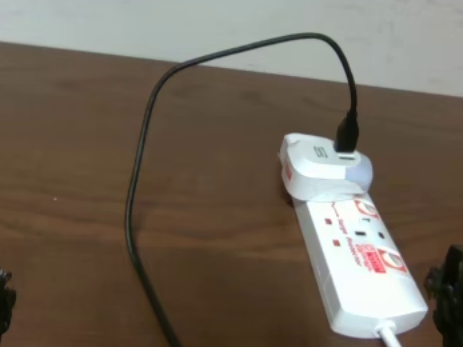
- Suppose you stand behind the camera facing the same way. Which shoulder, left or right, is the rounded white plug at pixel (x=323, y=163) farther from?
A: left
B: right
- A
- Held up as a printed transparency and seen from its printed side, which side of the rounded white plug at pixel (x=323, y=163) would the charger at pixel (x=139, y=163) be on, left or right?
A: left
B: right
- A
